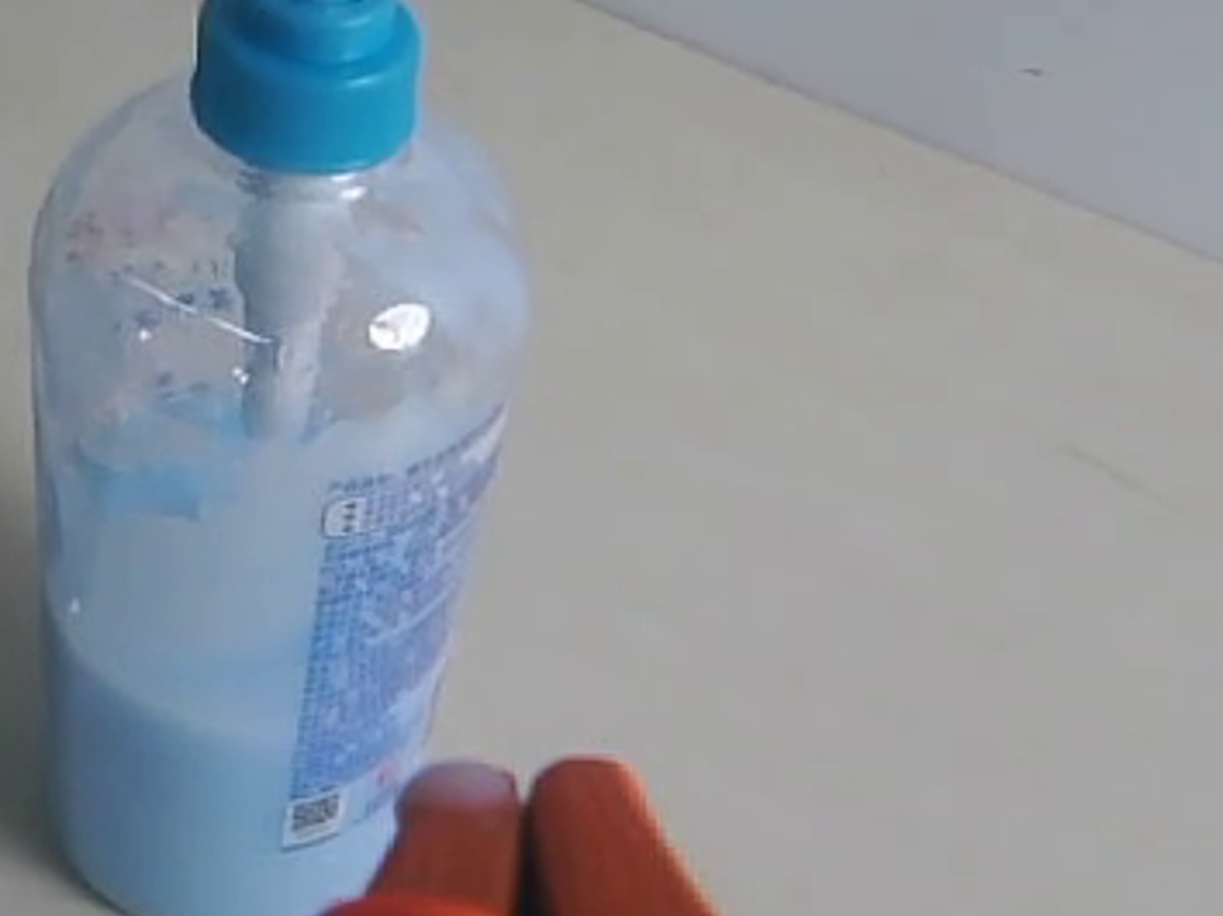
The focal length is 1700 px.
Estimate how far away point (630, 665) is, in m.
0.448
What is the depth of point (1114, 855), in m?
0.429
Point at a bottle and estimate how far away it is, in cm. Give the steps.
Position in the image: (281, 298)
Edge pixels: (32, 295), (526, 295)
Span in pixels = 526 - 32 = 494 px
Physical span ≈ 8.2 cm
Depth = focal length · physical span / span in pixels = 1700 · 8.2 / 494 = 28.2 cm
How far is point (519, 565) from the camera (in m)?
0.467
